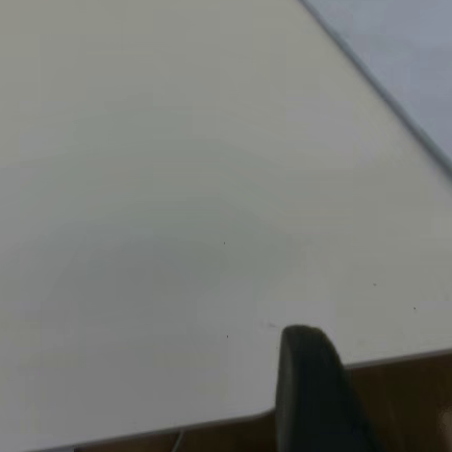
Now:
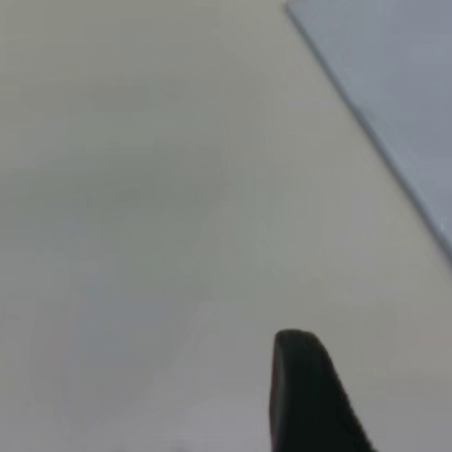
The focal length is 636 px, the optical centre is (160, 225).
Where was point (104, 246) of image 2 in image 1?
[96, 167]
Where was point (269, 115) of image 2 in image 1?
[244, 43]
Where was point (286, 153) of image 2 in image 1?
[263, 75]
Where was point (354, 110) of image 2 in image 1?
[324, 33]
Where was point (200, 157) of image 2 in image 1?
[182, 85]
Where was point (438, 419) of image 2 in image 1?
[427, 297]
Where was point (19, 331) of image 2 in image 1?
[20, 247]
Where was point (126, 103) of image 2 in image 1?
[110, 44]
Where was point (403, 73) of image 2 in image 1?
out of view
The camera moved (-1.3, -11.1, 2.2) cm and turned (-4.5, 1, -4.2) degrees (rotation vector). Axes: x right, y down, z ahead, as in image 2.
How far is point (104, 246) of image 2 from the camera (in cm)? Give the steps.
Match in image 1: (96, 167)
Lens distortion: small
Corrected for the turn = (96, 167) rotated by (4.5, -1, 4.2) degrees = (90, 111)
Disparity in y = 111 − 246 = -135 px
Pixels from centre = 111 − 225 = -114 px
Depth = (focal length × move down − pixels from centre × move ahead) ÷ disparity = (636 × (-11.1) − (-114) × 2.2) ÷ (-135) = (-7059.6 − (-250.8)) ÷ (-135) = -6808.8 ÷ (-135) = 50.4 cm
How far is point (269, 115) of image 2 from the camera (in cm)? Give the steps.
Match in image 1: (244, 43)
Lens distortion: small
Corrected for the turn = (244, 43) rotated by (4.5, -1, 4.2) degrees = (250, -5)
Disparity in y = -5 − 115 = -120 px
Pixels from centre = -5 − 225 = -230 px
Depth = (focal length × move down − pixels from centre × move ahead) ÷ disparity = (636 × (-11.1) − (-230) × 2.2) ÷ (-120) = (-7059.6 − (-506)) ÷ (-120) = -6553.6 ÷ (-120) = 54.6 cm
